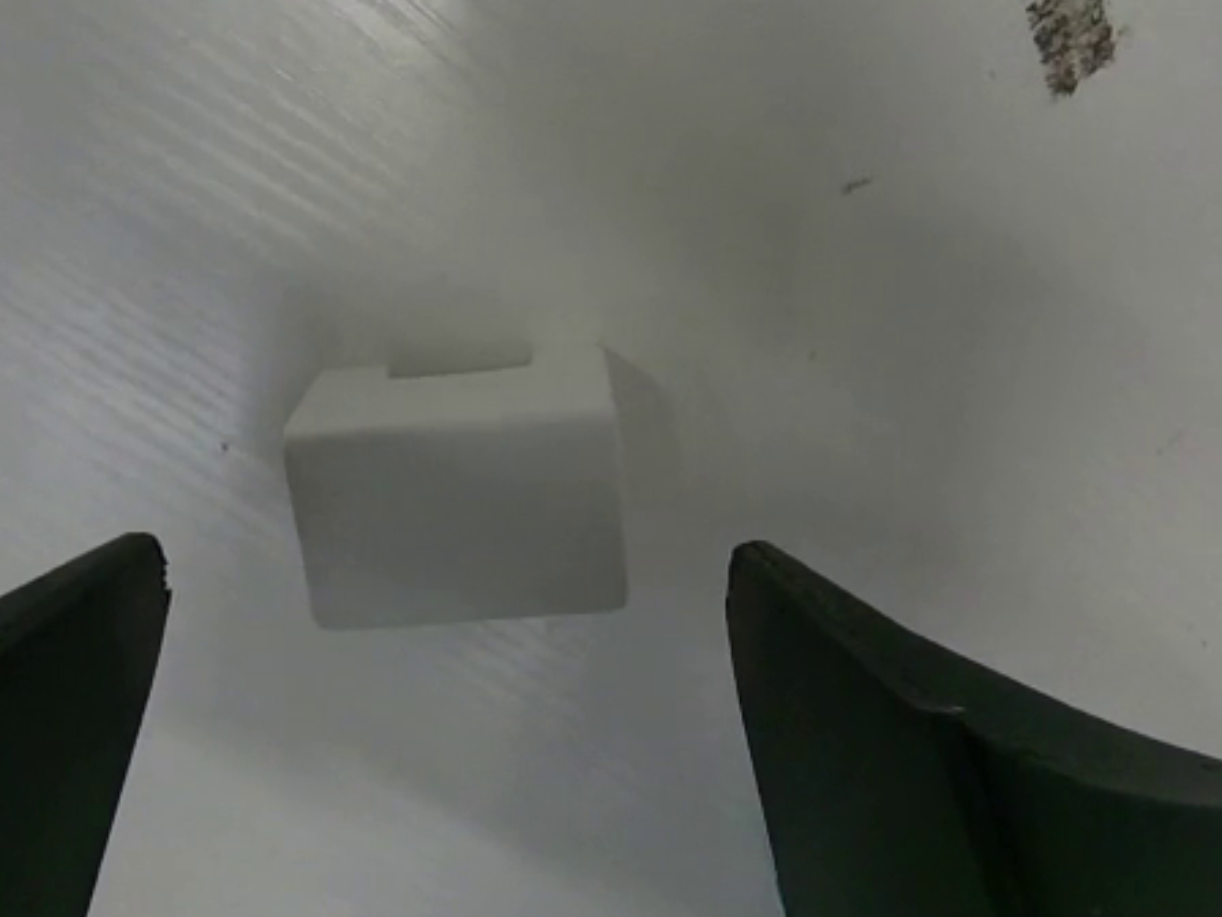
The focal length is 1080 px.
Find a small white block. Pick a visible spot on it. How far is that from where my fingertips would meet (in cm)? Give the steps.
Where the fingertips would meet: at (440, 564), depth ~ 14.9 cm
Small white block: at (454, 495), depth ~ 14.4 cm
Forward = object depth - fingertip depth = 14.4 - 14.9 = -0.5 cm
Right of the fingertips ~ 0.2 cm
Down from the fingertips ~ -1.0 cm
Total distance = sqrt(forward**2 + right**2 + down**2) = sqrt((-0.5)**2 + 0.2**2 + (-1.0)**2) = 1.1 cm
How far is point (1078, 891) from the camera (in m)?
0.060
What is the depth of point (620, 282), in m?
0.158
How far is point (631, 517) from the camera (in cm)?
17.2
